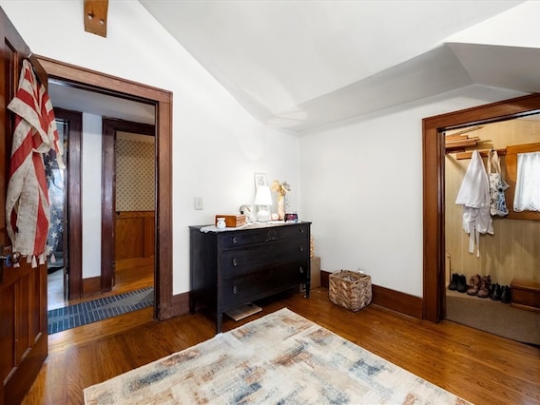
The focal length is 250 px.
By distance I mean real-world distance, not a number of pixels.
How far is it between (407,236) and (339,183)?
998 mm

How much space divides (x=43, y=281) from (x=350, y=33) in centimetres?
279

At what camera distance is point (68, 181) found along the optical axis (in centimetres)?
302

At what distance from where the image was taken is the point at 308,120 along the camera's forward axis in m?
3.10

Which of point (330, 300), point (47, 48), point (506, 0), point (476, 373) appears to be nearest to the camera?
point (506, 0)

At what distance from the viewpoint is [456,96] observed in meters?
2.17

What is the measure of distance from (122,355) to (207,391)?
84cm

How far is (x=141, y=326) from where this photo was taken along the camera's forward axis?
2.38m

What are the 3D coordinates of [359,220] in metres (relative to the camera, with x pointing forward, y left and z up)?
(2.92, -1.06, -0.21)

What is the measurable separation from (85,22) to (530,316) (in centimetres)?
477

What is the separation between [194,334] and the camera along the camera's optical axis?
7.30ft

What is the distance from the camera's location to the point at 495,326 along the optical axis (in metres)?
2.20

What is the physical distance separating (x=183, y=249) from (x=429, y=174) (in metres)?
2.51

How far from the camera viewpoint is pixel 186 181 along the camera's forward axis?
262 cm

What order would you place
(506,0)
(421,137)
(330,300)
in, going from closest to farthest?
(506,0) < (421,137) < (330,300)

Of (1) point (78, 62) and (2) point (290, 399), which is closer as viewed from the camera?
(2) point (290, 399)

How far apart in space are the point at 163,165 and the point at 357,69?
193 cm

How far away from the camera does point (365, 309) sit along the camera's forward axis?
8.70 feet

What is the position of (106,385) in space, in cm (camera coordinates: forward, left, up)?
(161, 100, -113)

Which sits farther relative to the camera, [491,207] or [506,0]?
[491,207]

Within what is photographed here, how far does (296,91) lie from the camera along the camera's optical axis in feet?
8.20

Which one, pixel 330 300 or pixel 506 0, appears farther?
pixel 330 300

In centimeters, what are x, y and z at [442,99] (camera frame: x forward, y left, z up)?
(225, -159, 95)
